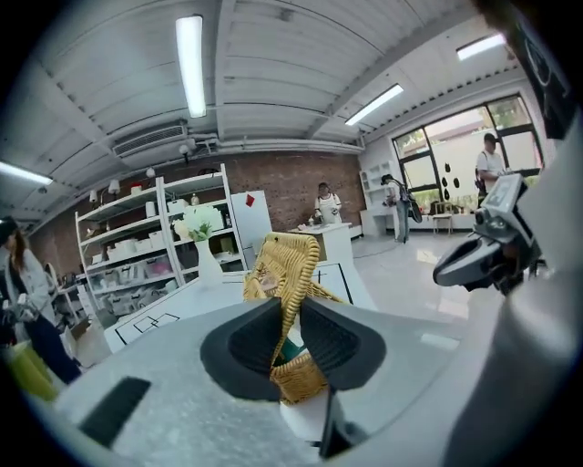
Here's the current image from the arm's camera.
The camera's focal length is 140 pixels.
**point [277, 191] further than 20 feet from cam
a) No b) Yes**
a)

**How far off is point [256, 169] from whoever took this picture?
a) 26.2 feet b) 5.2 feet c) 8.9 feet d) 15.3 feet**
c)

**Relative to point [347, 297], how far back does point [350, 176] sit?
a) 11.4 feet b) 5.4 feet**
a)

